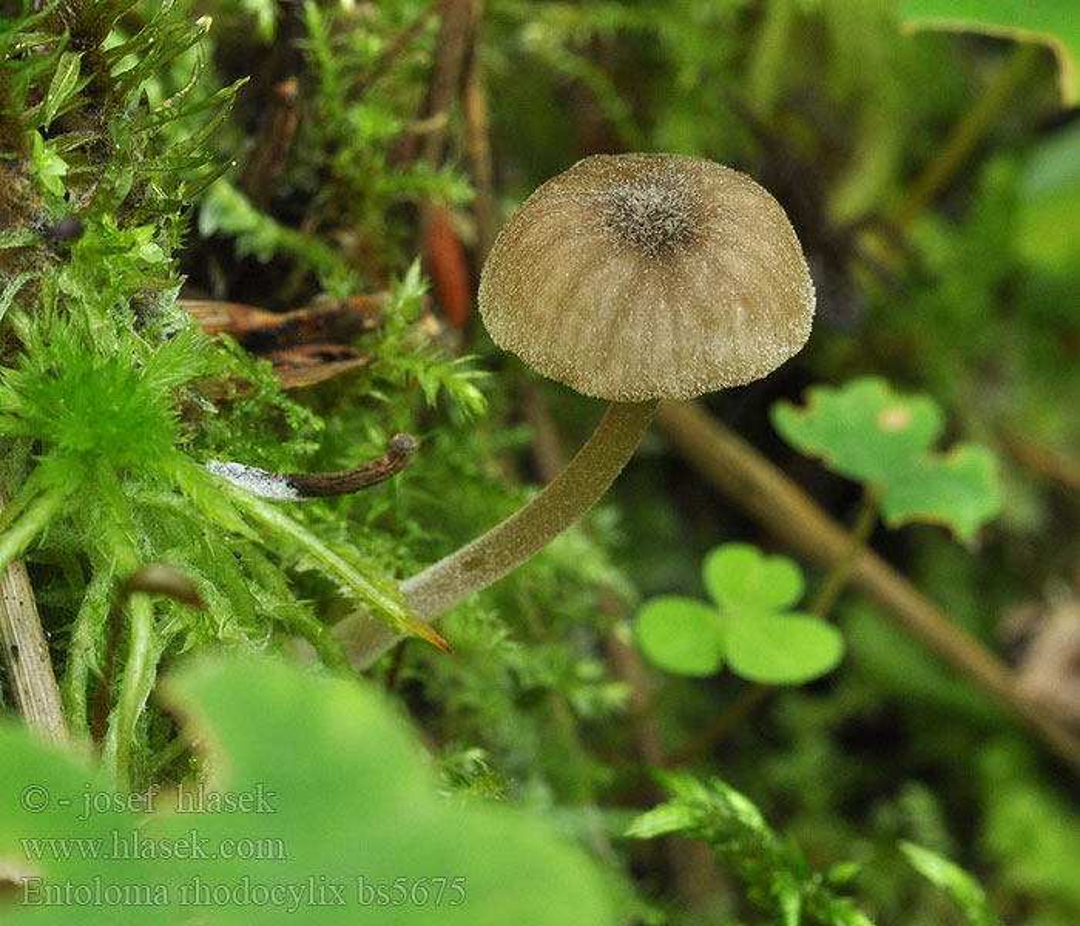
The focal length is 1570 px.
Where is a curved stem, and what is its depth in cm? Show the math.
Pixel: (513, 531)
Endpoints: (349, 661), (654, 411)
Apparent size = √((654 - 349)² + (661 - 411)²) = 394 px
Physical size ≈ 1.4 cm
Distance from the camera = focal length · physical size / apparent size = 1570 · 1.4 / 394 = 5.6 cm
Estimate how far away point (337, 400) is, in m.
0.06
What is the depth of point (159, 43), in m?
0.05
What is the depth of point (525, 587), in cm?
7.3
